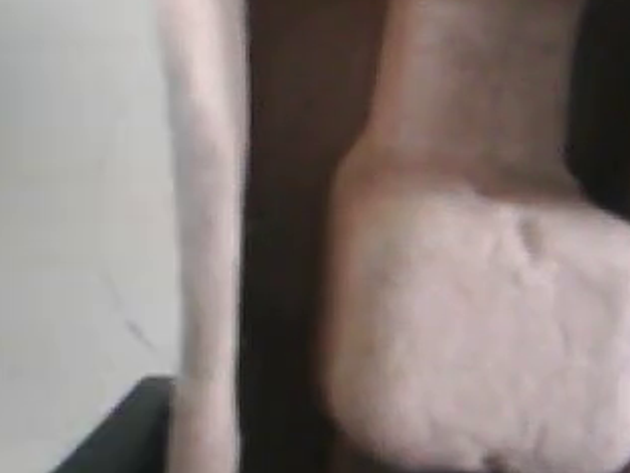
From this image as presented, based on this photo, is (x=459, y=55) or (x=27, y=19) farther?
(x=27, y=19)

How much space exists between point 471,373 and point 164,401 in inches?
1.83

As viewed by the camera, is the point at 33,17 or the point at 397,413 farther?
the point at 33,17

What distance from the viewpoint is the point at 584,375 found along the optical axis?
0.071 m

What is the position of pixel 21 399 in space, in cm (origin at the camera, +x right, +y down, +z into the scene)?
(-4.8, 2.7, 17.0)

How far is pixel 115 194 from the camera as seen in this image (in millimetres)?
166

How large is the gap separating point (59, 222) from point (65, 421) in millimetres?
33

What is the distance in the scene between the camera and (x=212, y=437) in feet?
0.252

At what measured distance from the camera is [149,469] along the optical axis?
0.313ft

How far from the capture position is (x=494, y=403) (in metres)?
0.071

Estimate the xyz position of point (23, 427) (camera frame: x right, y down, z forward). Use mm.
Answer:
(-48, 31, 170)

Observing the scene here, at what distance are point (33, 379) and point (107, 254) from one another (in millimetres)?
24

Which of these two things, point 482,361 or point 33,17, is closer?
point 482,361

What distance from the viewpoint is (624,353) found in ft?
0.233

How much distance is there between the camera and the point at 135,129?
0.543 ft

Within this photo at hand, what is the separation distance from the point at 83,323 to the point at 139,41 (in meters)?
0.047

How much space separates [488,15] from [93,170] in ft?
0.332

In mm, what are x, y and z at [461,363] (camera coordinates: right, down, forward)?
(11, 9, 71)

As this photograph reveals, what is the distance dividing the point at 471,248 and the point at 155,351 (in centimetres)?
10.4

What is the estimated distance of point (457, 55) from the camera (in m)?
0.080

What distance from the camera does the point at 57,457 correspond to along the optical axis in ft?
0.556
